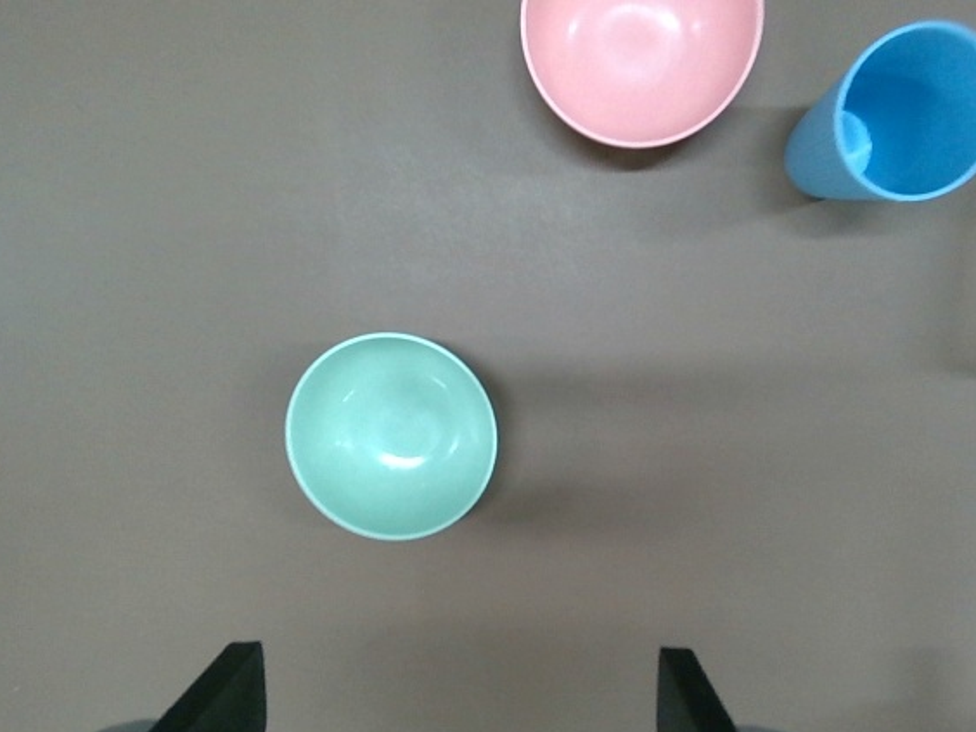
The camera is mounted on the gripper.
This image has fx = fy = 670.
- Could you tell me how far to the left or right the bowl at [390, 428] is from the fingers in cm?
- 7.0 cm left
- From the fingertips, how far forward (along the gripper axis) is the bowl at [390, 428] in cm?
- approx. 30.7 cm
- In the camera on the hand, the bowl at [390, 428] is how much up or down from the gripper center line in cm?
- 1.7 cm up
